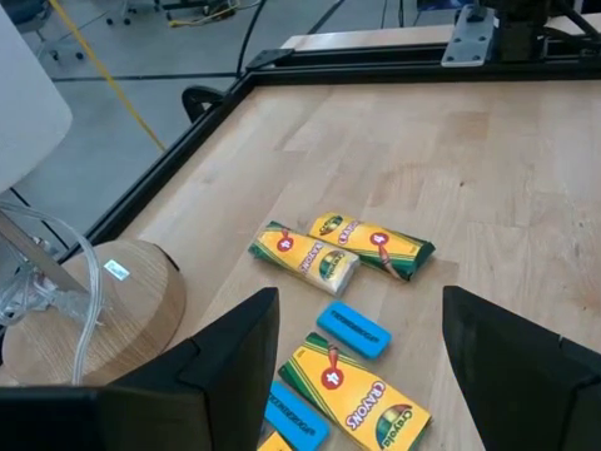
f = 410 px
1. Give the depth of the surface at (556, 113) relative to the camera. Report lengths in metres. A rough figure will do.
0.40 metres.
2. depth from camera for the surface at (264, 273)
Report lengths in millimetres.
354 millimetres.
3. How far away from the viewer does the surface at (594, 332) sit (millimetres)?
245 millimetres.
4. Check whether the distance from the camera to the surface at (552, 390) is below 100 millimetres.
Yes.
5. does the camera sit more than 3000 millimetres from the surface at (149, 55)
Yes.
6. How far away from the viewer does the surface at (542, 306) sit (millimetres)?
266 millimetres.
